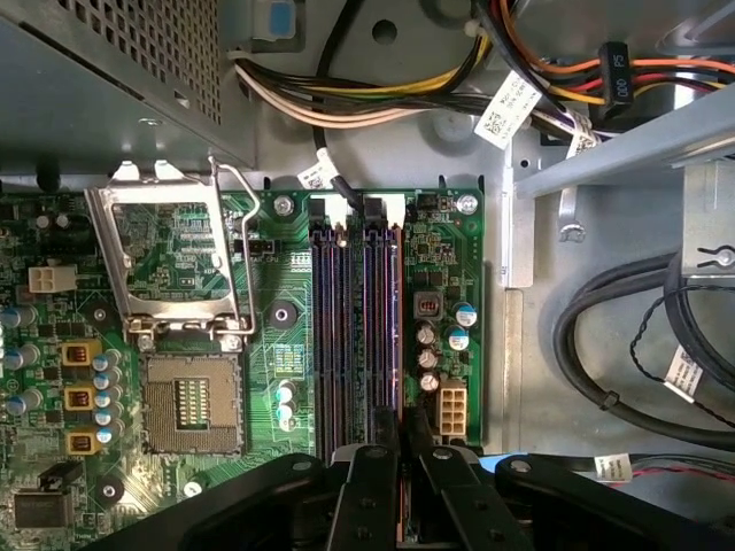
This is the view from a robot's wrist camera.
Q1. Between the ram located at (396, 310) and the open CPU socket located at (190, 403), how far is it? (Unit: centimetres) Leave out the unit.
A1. 9.4

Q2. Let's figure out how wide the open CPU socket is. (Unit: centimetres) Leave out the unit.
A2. 3.9

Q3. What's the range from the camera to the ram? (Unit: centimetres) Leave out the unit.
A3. 16.8

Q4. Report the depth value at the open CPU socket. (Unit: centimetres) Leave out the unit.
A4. 18.6

